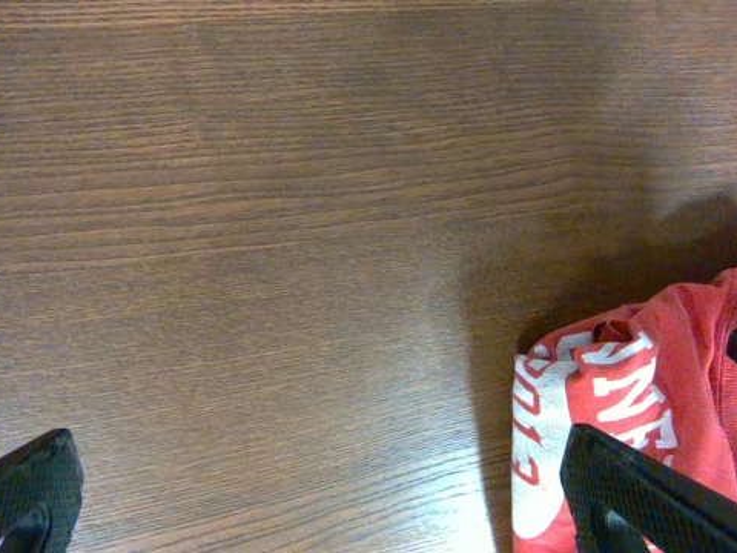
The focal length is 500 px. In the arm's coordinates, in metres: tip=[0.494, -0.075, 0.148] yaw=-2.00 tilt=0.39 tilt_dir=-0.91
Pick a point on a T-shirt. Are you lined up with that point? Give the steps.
T-shirt: pixel (633, 374)
Spot straight below the gripper: (264, 309)
Gap right in the picture ≈ 0.168 m
Gap up in the picture ≈ -0.025 m
Picture right, in the arm's axes = (cos(yaw), sin(yaw)) = (cos(-2.00), sin(-2.00)) = (-0.416, -0.909)
Picture up, in the arm's axes = (-sin(yaw), cos(yaw)) = (0.909, -0.416)
Move = gap right × picture right + gap up × picture up = 0.168 × (-0.416, -0.909) + (-0.025) × (0.909, -0.416) = (-0.093, -0.142) m
New position = tip + move = (0.494, -0.075) + (-0.093, -0.142) = (0.401, -0.217) m
Distance to move = √((-0.093)² + (-0.142)²) = 0.170 m
Lined up (within 0.02 m)? 0.170 ≥ 0.02, so no
